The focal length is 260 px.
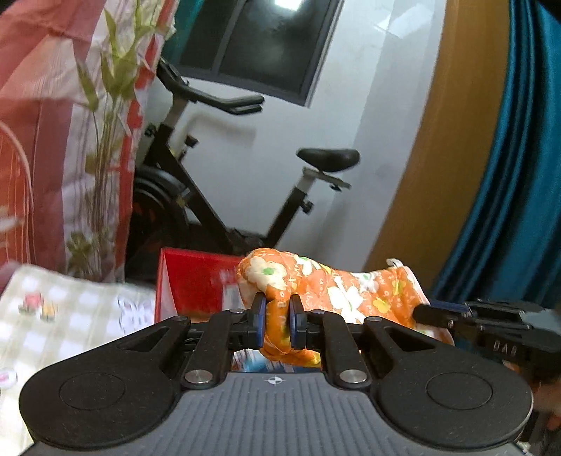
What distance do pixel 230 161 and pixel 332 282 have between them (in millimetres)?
1121

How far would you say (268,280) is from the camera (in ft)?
0.496

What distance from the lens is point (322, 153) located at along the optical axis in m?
0.931

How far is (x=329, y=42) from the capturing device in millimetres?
1022

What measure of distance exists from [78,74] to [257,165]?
0.947 meters

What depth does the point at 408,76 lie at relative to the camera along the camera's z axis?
78.9 centimetres

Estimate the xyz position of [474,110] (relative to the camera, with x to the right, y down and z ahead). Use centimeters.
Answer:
(64.6, -41.1, 59.4)

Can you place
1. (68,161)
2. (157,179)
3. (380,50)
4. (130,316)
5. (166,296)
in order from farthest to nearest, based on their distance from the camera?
(380,50) > (157,179) > (68,161) > (130,316) > (166,296)

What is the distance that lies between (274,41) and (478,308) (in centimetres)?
144.2

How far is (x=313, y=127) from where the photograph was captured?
1190 mm

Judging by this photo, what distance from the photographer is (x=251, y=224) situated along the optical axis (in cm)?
133.8

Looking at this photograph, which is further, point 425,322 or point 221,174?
point 221,174

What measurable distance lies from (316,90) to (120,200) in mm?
988

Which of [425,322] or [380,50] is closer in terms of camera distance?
[425,322]

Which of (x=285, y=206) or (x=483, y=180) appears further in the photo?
(x=285, y=206)

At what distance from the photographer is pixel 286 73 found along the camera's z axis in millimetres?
1184

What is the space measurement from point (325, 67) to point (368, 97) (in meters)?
0.261

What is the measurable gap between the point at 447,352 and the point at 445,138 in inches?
32.02

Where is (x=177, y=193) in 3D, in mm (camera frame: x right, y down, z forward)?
(-377, -167, 957)

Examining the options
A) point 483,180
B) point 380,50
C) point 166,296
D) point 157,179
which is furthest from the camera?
point 380,50

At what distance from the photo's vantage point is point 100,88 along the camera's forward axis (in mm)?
452

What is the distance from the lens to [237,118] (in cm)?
114.2

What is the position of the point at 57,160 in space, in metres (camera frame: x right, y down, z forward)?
(-0.462, -0.161, 0.397)
